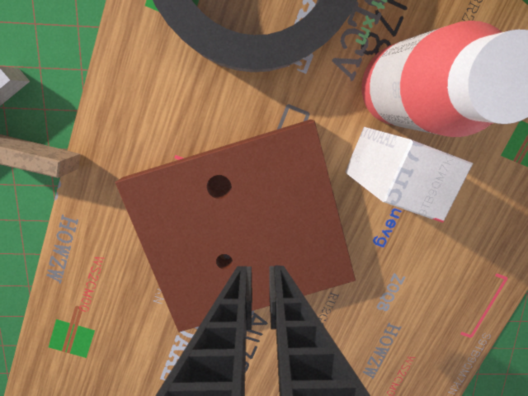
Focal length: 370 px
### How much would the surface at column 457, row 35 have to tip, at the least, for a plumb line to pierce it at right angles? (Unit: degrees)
62°

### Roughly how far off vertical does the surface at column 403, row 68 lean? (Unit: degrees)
1°

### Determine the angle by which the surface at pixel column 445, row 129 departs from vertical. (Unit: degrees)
28°

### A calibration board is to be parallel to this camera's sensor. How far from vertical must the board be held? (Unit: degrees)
74°

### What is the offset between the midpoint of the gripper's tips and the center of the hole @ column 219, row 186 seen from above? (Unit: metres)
0.035 m

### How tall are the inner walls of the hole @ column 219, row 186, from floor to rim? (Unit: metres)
0.012 m

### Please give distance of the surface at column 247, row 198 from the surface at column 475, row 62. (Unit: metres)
0.129 m

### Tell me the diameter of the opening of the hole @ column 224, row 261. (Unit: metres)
0.010 m

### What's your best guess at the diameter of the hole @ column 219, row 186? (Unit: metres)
0.014 m

